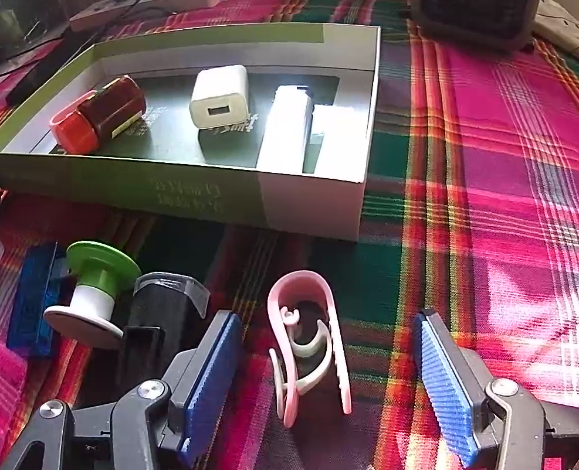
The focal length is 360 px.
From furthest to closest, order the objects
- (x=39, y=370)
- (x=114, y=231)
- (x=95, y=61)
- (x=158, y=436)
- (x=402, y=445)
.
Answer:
(x=95, y=61) → (x=114, y=231) → (x=39, y=370) → (x=402, y=445) → (x=158, y=436)

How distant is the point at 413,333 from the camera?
121 millimetres

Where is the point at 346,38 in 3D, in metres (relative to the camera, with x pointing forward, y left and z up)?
(0.213, -0.036, 0.131)

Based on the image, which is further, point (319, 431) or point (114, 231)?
point (114, 231)

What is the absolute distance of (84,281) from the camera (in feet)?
0.394

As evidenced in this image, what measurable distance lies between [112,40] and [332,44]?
18.6 cm

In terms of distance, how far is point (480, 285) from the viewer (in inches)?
5.07

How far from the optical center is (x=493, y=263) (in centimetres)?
13.4

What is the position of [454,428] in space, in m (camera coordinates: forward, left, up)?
(0.071, -0.038, -0.047)

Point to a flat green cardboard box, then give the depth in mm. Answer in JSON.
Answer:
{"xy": [186, 188], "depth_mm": 144}

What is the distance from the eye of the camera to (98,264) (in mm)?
122

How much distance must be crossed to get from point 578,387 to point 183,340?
0.145 metres

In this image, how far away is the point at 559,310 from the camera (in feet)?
0.378

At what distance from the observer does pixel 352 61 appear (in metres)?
0.224

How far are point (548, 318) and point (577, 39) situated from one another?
37.3cm

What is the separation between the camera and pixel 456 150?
0.584ft

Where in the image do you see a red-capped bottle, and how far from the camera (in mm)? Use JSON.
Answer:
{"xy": [100, 120], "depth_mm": 177}

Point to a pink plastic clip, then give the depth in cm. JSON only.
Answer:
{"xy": [306, 349], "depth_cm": 11.3}

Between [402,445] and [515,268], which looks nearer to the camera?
[402,445]

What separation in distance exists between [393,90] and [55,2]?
68.2 centimetres
